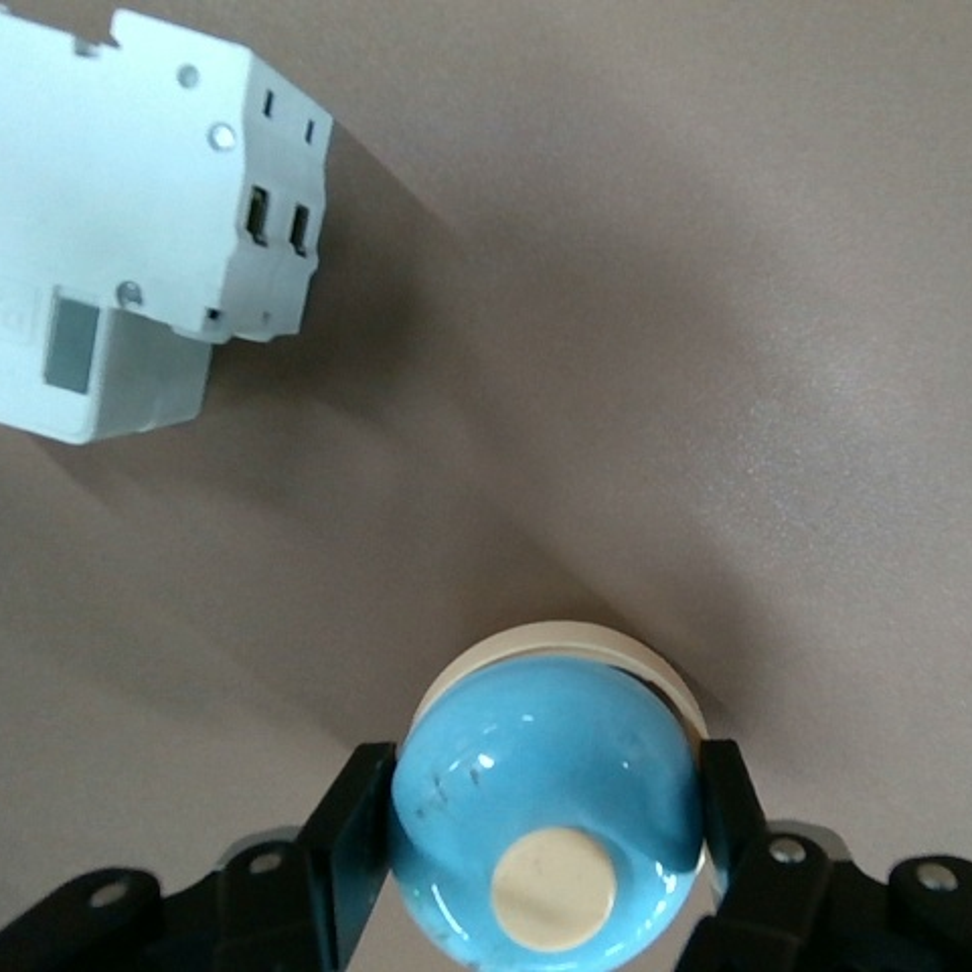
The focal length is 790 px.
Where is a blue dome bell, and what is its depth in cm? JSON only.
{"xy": [545, 811], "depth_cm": 12.7}
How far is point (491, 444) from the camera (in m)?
0.16
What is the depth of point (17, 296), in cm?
12.1
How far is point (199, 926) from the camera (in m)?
0.10
